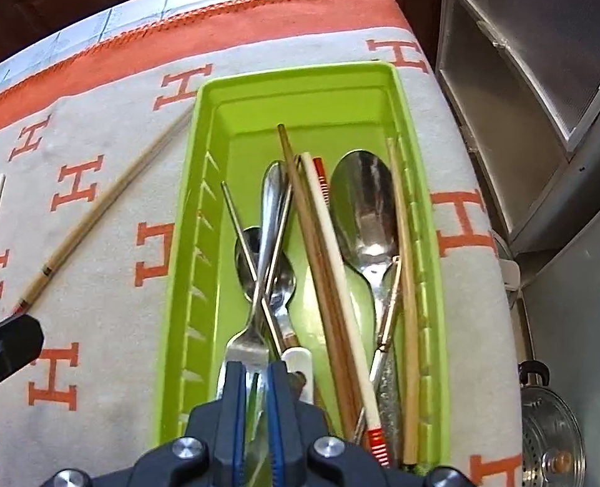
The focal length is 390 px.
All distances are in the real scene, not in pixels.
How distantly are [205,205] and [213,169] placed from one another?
27 mm

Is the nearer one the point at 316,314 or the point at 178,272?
the point at 178,272

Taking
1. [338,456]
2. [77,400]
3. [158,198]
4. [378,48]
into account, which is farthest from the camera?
[378,48]

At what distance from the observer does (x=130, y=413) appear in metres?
0.18

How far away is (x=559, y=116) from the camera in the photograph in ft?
1.58

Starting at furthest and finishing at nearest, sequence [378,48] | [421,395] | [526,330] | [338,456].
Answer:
1. [526,330]
2. [378,48]
3. [421,395]
4. [338,456]

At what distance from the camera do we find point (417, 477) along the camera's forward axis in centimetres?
7.1

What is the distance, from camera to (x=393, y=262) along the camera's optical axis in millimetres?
188

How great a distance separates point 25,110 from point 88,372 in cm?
32.2

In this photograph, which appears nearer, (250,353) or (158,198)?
(250,353)

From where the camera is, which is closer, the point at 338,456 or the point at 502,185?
the point at 338,456

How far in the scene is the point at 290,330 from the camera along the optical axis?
179 mm

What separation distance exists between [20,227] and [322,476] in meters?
0.30

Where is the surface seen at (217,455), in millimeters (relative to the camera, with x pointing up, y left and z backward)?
(-46, 17, -73)

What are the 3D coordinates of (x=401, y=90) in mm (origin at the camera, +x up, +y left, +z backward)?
(84, -57, -193)

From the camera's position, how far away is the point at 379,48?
0.28 meters

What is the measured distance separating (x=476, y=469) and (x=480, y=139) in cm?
86.3

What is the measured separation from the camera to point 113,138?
27.5cm

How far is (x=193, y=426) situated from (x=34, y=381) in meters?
0.19

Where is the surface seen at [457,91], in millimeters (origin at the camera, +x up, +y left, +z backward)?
(410, -432, -913)

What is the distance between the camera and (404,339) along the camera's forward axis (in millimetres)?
167

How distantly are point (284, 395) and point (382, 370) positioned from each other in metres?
0.08

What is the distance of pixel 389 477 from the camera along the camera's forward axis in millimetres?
71
